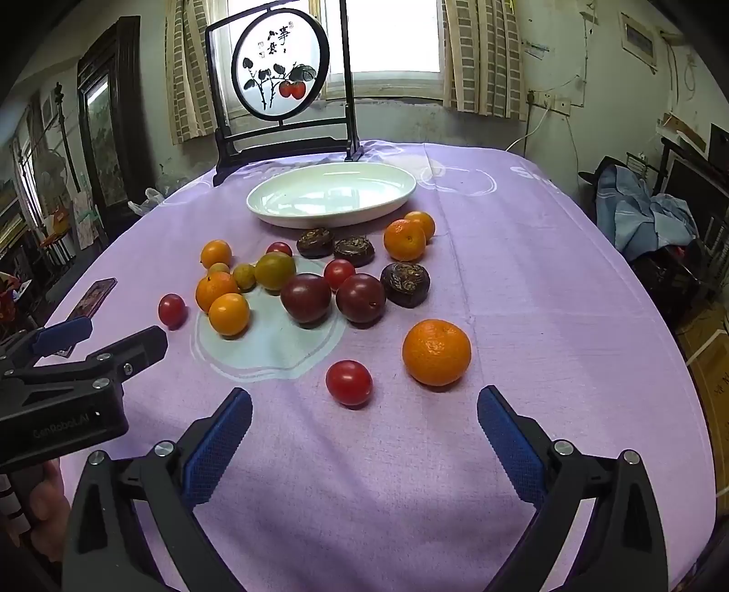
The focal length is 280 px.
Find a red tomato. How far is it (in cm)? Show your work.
Location: (348, 381)
Edges: (338, 361), (361, 406)
Size in the image = sqrt((361 - 338)**2 + (406 - 361)**2) = 51 px
True size ~ 3.2 cm
Distance from the camera = focal length * true size / size in the image = 280 * 3.2 / 51 = 17.6 cm
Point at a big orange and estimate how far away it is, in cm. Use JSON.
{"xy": [435, 352], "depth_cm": 16.8}
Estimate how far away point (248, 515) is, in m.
0.12
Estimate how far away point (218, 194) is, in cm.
49.6
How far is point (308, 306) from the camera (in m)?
0.22
